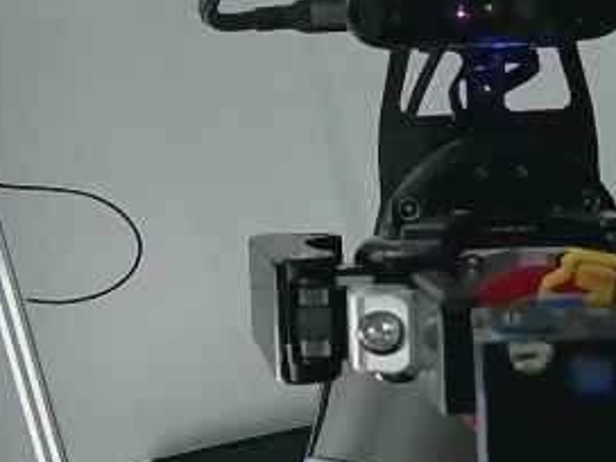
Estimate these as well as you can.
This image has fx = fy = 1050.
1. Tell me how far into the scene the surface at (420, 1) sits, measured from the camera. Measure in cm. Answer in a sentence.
I'd say 30.7 cm.
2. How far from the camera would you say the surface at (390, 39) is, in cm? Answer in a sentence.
It's roughly 30.9 cm from the lens.
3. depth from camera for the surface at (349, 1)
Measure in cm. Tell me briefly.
Maybe 30.9 cm.
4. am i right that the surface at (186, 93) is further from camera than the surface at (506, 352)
Yep.
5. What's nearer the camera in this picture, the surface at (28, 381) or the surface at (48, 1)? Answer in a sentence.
That's the surface at (28, 381).
